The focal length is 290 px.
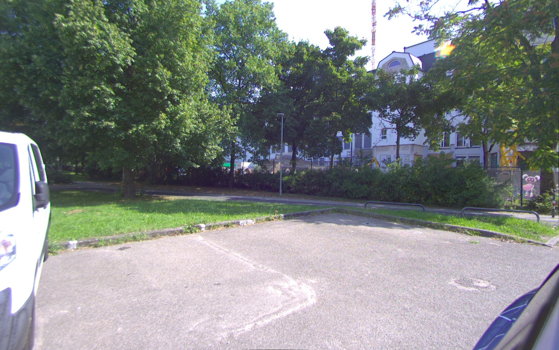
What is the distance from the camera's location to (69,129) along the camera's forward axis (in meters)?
11.7

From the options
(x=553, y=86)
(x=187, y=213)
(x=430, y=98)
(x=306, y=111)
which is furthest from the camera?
(x=306, y=111)

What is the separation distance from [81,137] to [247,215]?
22.6 feet

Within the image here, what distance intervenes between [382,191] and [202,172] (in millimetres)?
13933

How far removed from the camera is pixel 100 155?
428 inches

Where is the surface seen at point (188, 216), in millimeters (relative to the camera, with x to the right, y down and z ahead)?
(-2399, 1184, 7939)

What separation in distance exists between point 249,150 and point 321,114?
4781mm

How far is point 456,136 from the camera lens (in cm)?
4243

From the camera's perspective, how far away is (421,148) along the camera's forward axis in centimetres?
4535

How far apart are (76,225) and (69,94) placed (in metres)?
5.64

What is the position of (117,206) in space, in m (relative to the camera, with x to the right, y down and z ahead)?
(-5.47, 1.15, 9.99)

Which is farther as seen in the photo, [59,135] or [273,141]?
[273,141]

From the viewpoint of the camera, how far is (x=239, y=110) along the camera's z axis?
17001mm

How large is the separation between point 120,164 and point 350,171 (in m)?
11.0

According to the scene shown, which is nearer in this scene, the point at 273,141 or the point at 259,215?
the point at 259,215

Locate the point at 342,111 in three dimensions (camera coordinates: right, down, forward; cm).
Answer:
(387, -335, 1666)

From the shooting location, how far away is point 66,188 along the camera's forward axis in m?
18.3

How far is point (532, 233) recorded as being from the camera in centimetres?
660

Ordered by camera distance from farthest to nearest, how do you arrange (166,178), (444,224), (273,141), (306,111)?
1. (166,178)
2. (273,141)
3. (306,111)
4. (444,224)

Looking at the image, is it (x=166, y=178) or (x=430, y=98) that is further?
(x=166, y=178)

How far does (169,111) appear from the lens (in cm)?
1077

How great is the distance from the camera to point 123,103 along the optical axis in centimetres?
1061

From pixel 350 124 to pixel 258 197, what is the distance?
631 cm
